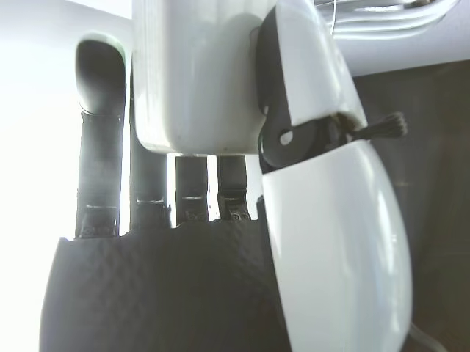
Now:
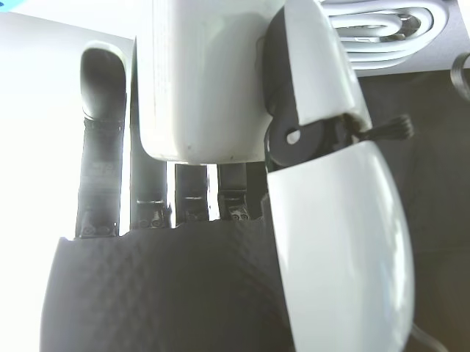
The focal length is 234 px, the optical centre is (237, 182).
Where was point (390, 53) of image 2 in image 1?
[412, 21]
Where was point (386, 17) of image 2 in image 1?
out of view
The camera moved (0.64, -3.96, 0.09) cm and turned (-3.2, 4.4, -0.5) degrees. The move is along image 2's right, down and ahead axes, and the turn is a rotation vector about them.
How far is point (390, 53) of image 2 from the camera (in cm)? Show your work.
Match in image 1: (412, 21)
Lens distortion: too large to triangulate
Depth by eye: about 20.0 cm
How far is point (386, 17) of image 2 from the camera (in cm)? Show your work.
Match in image 1: out of view, so can't triangulate
Depth by eye: about 16.4 cm
